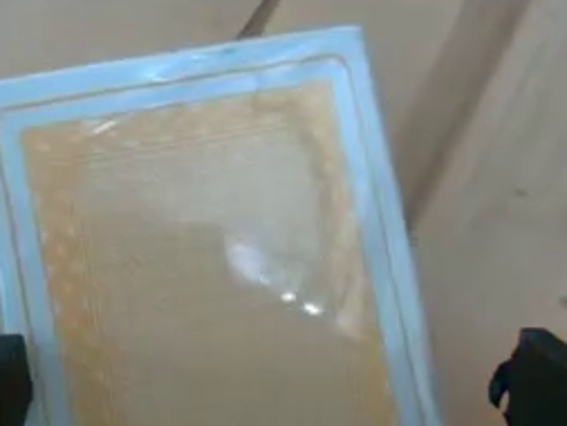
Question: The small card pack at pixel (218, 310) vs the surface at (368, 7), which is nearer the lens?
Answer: the small card pack at pixel (218, 310)

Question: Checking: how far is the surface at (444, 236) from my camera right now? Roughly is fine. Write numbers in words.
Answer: fourteen centimetres

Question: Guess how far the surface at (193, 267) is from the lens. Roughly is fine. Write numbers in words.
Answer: eleven centimetres

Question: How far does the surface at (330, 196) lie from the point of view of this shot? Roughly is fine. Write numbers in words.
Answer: twelve centimetres

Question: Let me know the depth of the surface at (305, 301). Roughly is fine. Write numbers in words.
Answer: eleven centimetres

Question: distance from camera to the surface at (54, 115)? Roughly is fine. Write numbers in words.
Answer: eleven centimetres

